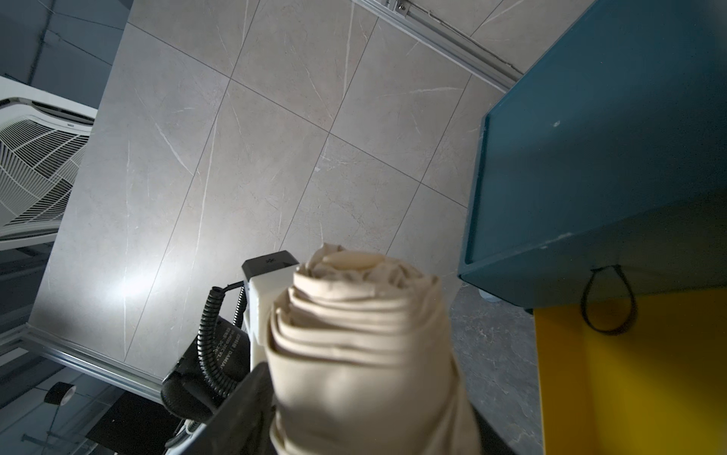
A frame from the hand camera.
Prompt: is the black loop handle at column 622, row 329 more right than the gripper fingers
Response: Yep

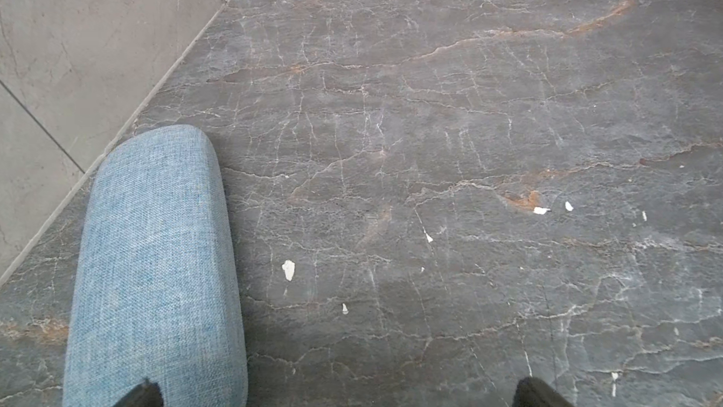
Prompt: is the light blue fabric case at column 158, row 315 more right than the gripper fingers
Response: Nope

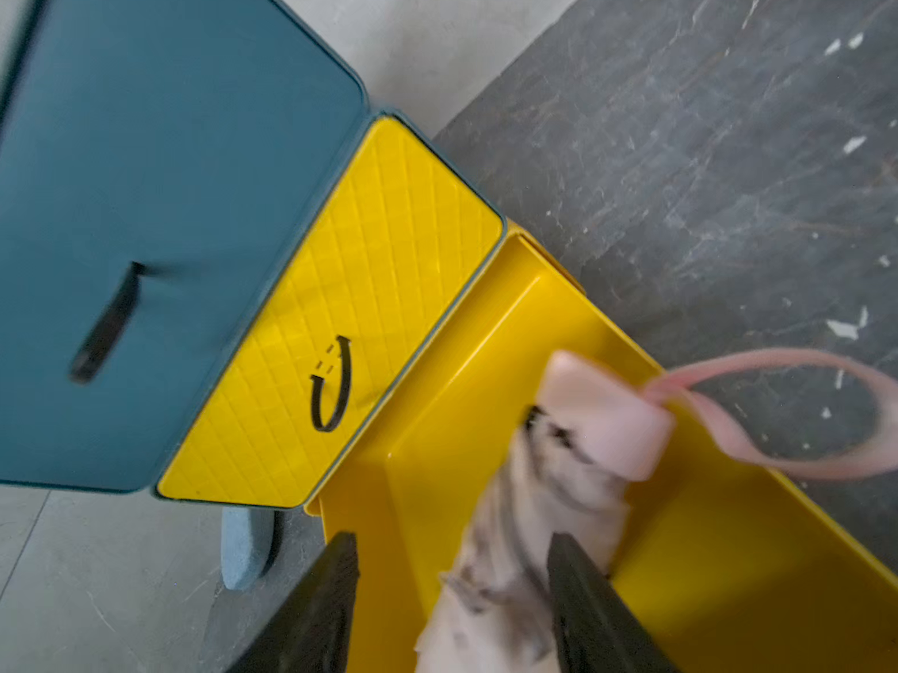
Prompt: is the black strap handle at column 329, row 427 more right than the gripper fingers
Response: Nope

